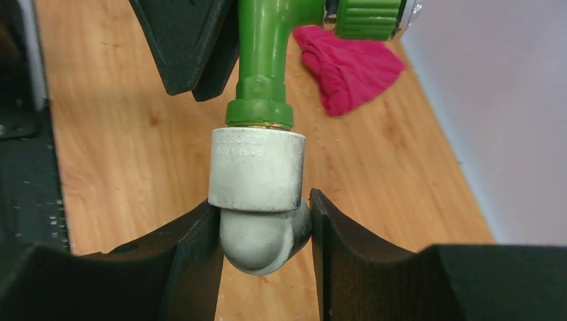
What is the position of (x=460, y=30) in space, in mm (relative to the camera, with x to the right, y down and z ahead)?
(380, -272, 603)

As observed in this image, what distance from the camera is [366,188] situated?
1.668 feet

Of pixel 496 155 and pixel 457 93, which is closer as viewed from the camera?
pixel 496 155

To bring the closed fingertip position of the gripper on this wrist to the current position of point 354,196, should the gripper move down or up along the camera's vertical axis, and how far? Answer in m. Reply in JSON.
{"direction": "down", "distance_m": 0.044}

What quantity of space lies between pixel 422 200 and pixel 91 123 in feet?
1.845

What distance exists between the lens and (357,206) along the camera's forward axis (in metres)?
0.487

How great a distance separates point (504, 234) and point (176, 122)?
0.680 m

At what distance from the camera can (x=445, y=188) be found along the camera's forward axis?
0.589 metres

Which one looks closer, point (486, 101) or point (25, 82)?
point (25, 82)

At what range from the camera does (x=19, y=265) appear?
34 mm

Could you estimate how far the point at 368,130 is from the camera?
557mm

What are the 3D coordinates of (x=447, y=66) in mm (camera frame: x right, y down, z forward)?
(374, -207, 639)

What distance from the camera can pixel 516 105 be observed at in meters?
0.543

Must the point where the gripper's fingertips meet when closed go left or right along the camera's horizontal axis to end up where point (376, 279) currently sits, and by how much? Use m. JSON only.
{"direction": "right", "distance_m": 0.023}

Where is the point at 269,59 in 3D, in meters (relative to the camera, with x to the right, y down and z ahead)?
(-0.005, -0.039, 0.113)

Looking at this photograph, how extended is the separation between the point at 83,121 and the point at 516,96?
72.6 centimetres

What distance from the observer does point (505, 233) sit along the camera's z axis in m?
0.596

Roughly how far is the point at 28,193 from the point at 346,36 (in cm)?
38.1

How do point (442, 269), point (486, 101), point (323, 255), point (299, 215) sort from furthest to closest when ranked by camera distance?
point (486, 101) > point (299, 215) > point (323, 255) > point (442, 269)

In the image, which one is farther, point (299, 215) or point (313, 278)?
point (313, 278)

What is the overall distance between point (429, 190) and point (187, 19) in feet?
1.892

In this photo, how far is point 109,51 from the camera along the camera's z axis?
0.412m

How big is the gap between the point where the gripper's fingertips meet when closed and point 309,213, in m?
0.027

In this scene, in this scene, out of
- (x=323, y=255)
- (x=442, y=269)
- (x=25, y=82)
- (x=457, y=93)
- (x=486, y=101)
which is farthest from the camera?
(x=457, y=93)

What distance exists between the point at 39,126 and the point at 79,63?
10.3 cm

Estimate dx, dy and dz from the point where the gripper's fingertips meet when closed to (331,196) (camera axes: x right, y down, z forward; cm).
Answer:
(8.9, 4.3, 32.5)

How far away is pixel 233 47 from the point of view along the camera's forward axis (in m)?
0.135
